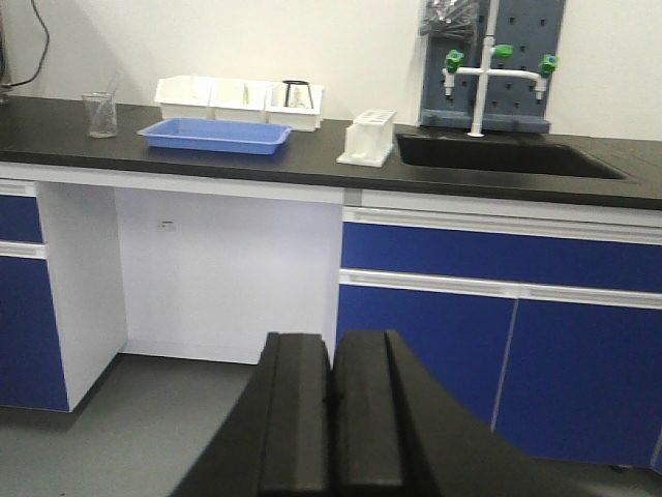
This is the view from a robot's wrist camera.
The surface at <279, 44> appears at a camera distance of 1649 mm.
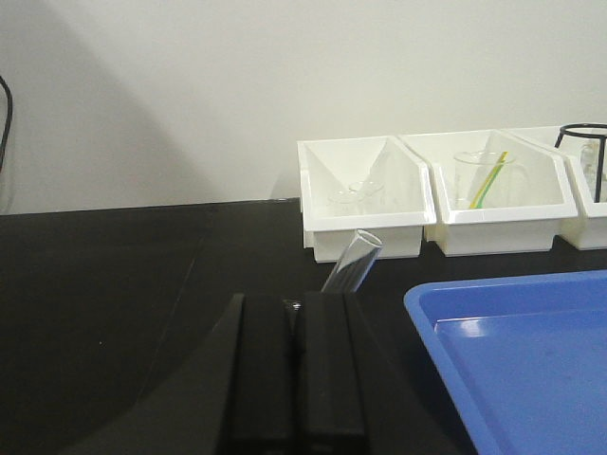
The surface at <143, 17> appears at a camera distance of 725 mm.
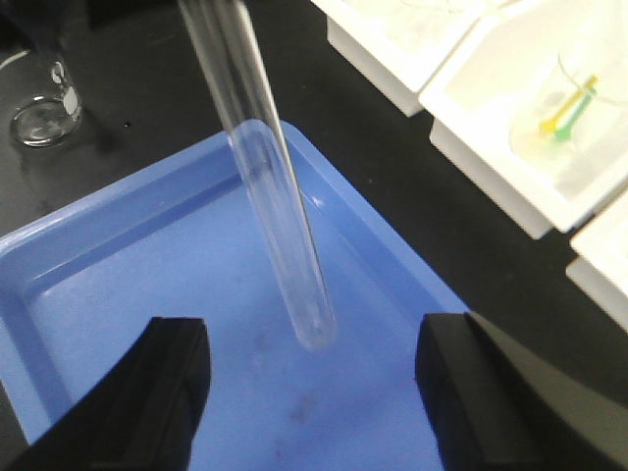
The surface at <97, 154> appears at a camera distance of 411 mm.
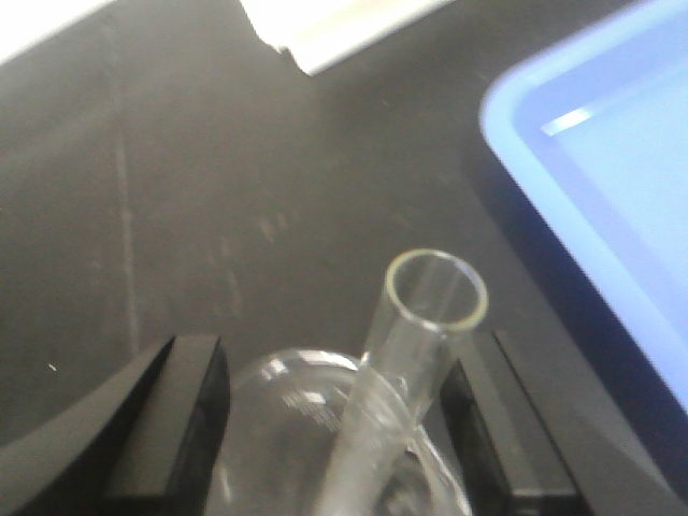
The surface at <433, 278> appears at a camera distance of 112 mm.
